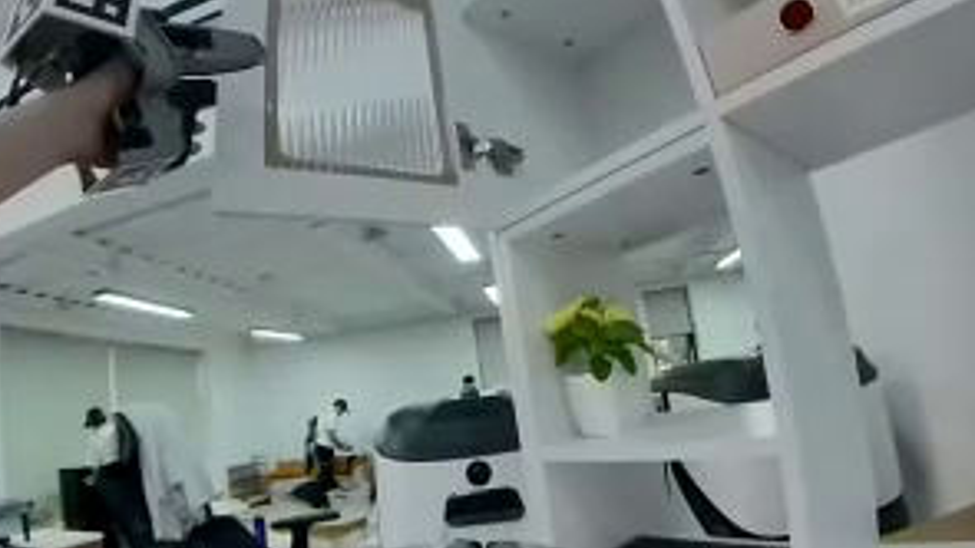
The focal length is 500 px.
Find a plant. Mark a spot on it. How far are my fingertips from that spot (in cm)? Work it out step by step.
Where the fingertips would meet: at (459, 536), depth ~ 10.7 cm
Plant: at (593, 335), depth ~ 52.3 cm
Forward = object depth - fingertip depth = 52.3 - 10.7 = 41.6 cm
Right of the fingertips ~ 11.6 cm
Down from the fingertips ~ -1.7 cm
Total distance = sqrt(forward**2 + right**2 + down**2) = sqrt(41.6**2 + 11.6**2 + (-1.7)**2) = 43.2 cm
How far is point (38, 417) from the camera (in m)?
3.850
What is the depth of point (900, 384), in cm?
103.6
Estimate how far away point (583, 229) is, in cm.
55.1
